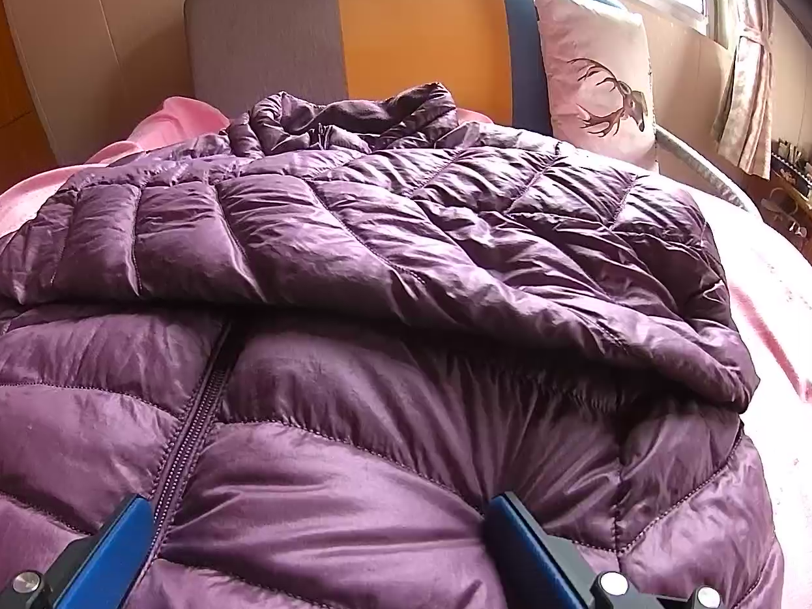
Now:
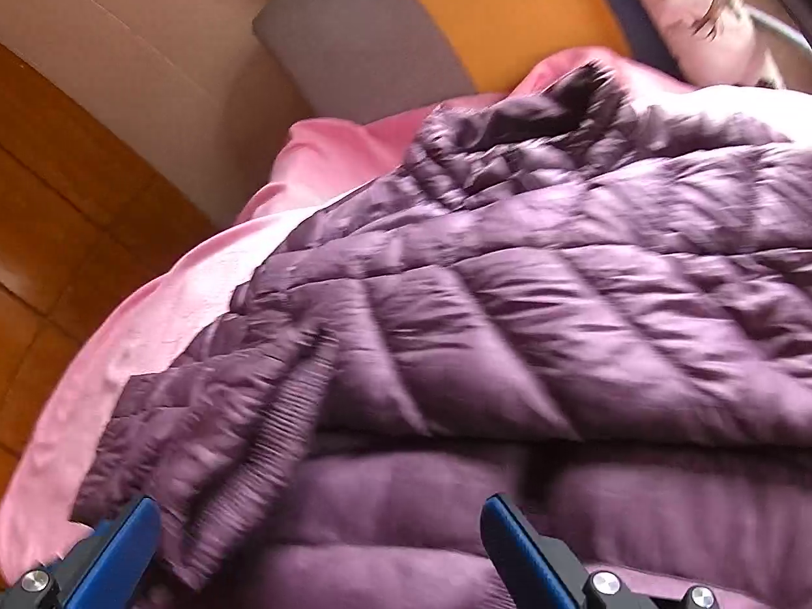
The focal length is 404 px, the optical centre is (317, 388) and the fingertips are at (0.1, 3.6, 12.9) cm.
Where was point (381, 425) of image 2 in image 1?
[107, 286]
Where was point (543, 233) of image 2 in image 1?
[306, 169]
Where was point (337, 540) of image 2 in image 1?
[37, 380]
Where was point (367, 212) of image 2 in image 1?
[179, 154]
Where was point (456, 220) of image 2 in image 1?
[242, 159]
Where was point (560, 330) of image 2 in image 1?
[278, 218]
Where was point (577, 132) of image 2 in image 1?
[393, 128]
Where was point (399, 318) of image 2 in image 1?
[154, 210]
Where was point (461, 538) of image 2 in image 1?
[141, 383]
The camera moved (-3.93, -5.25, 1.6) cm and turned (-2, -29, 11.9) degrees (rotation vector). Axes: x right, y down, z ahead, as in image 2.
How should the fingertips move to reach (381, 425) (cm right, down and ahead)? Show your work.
In image 1: (107, 286)
Lens distortion: large, but it mostly cancels out here
Corrected for the turn = (107, 286) rotated by (2, 29, -11.9) degrees = (310, 305)
Disparity in y = 305 - 425 = -120 px
Pixels from centre = 305 - 388 = -83 px
Depth = (focal length * move down - pixels from centre * move ahead) / disparity = (404 * (-5.25) - (-83) * 1.6) / (-120) = (-2121 - (-132.8)) / (-120) = -1988.2 / (-120) = 16.6 cm
Right of the camera = (x - centre x) * depth / focal length = (381 - 317) * 16.6 / 404 = 2.6 cm
Down from the camera = (y - centre y) * depth / focal length = (425 - 388) * 16.6 / 404 = 1.5 cm
Offset = (right, down, depth) - fingertips = (2.6, 1.5, 16.6) - (0.1, 3.6, 12.9) = (2.5, -2.1, 3.7) cm
If I closed now, would that point be between the fingertips? no
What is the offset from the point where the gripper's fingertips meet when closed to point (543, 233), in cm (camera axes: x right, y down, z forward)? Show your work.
In image 1: (306, 169)
Lens distortion: large, but it mostly cancels out here
Corrected for the turn = (306, 169) rotated by (2, 29, -11.9) degrees = (471, 114)
Disparity in y = 114 - 233 = -119 px
Pixels from centre = 114 - 388 = -274 px
Depth = (focal length * move down - pixels from centre * move ahead) / disparity = (404 * (-5.25) - (-274) * 1.6) / (-119) = (-2121 - (-438.4)) / (-119) = -1682.6 / (-119) = 14.1 cm
Right of the camera ~ 9.5 cm
Down from the camera ~ -6.5 cm
Offset = (right, down, depth) - fingertips = (9.5, -6.5, 14.1) - (0.1, 3.6, 12.9) = (9.4, -10.1, 1.2) cm
If I closed now, would that point be between the fingertips? no
